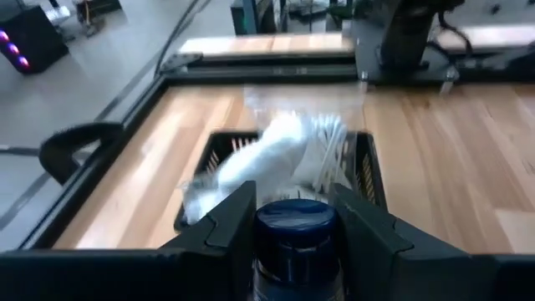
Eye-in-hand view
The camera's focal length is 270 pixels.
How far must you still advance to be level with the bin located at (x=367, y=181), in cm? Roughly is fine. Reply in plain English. The approach depth from the fingertips to the bin located at (x=367, y=181) is about 11 cm.
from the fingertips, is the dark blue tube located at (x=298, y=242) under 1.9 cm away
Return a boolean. False
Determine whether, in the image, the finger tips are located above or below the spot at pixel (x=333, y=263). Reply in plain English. The finger tips appear above the spot at pixel (x=333, y=263) in the image.
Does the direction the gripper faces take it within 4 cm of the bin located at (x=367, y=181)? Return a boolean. False
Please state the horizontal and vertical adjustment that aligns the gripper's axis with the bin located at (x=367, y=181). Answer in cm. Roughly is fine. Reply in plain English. The in-plane displacement from the gripper axis to the bin located at (x=367, y=181) amounts to 7 cm to the right and 4 cm down.
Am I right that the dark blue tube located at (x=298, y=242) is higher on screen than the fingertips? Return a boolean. False.
